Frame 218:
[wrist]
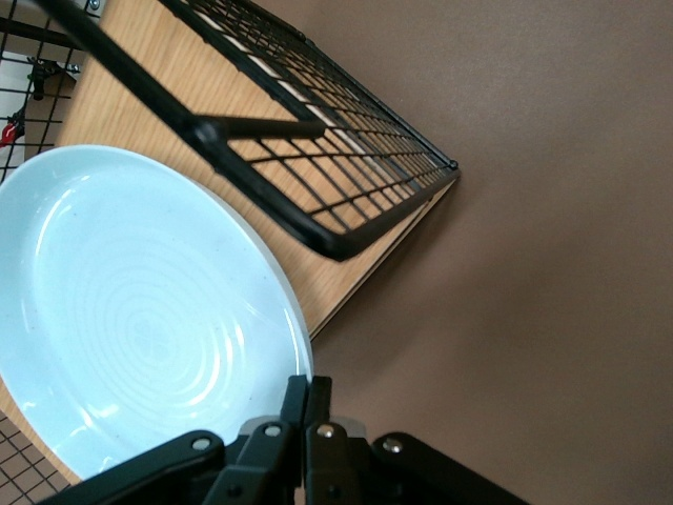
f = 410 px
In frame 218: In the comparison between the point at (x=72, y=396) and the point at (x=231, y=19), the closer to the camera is the point at (x=231, y=19).
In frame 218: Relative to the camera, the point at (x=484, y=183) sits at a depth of 29 cm.
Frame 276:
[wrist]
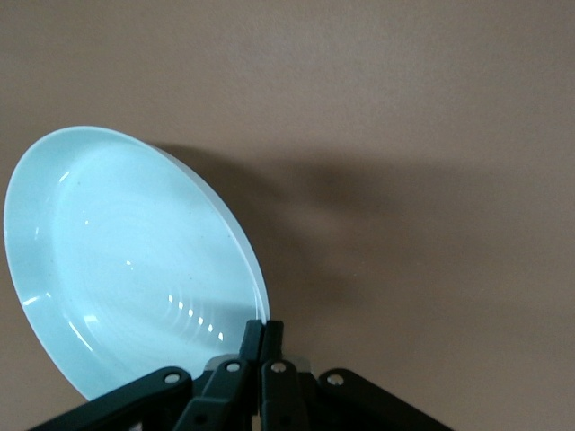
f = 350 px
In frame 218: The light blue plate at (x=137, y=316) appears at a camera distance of 20 cm.
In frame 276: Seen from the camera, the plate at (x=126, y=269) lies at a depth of 20 cm.
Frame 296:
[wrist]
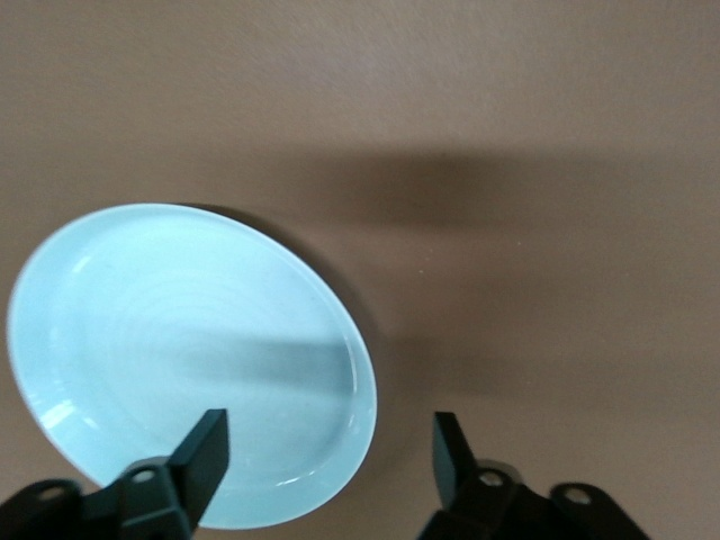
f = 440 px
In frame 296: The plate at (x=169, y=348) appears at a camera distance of 22 cm.
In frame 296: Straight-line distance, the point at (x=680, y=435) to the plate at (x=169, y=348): 26 cm.
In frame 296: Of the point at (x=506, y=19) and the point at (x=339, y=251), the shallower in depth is the point at (x=506, y=19).
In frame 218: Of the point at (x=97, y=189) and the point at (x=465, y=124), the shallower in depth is the point at (x=97, y=189).
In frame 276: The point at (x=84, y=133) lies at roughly 17 cm from the camera.
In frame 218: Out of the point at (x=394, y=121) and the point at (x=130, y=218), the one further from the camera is the point at (x=394, y=121).
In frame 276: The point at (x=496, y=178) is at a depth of 22 cm.
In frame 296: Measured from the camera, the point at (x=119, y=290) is 22 cm away.
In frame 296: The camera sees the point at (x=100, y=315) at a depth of 22 cm.
